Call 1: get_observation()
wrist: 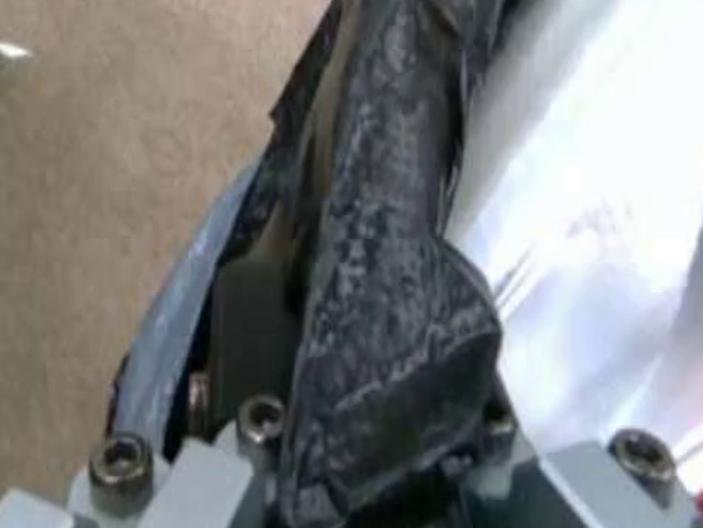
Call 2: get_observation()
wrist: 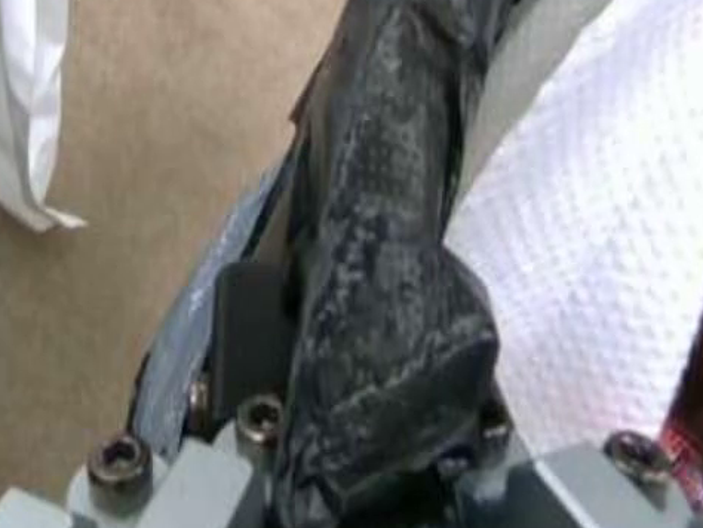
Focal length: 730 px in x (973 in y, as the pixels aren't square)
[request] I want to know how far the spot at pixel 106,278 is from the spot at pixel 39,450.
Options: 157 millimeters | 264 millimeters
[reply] 157 millimeters
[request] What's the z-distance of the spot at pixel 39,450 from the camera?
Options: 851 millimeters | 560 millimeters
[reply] 560 millimeters
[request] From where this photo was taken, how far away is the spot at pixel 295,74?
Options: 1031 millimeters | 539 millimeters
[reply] 1031 millimeters
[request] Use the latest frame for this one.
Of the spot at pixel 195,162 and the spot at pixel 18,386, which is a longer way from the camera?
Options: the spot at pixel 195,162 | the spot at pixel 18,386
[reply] the spot at pixel 195,162
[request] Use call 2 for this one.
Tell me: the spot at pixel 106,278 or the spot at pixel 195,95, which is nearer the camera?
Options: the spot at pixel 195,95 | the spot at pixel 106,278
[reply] the spot at pixel 106,278
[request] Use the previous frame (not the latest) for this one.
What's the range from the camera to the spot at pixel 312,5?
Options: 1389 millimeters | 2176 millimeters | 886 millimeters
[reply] 886 millimeters
